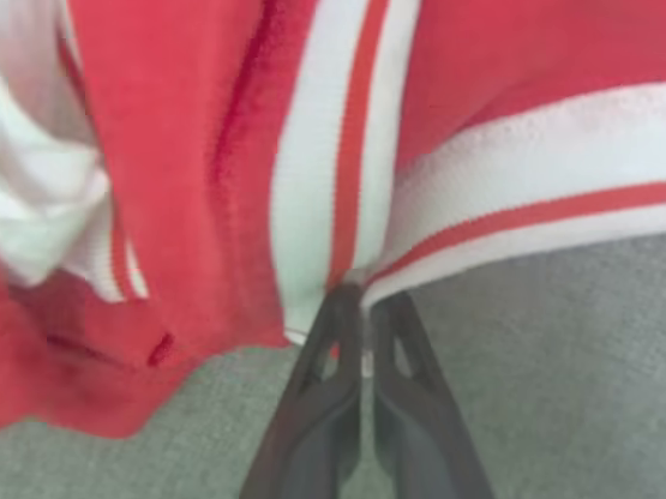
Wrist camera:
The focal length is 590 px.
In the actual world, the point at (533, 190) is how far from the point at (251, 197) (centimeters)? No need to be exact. 5
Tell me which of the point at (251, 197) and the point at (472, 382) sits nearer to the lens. point at (251, 197)
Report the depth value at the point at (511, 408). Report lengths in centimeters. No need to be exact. 11
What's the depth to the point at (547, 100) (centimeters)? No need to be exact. 10
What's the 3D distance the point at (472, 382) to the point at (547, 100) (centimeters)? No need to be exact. 6
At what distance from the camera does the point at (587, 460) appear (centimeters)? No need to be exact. 11
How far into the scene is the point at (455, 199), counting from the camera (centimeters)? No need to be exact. 10
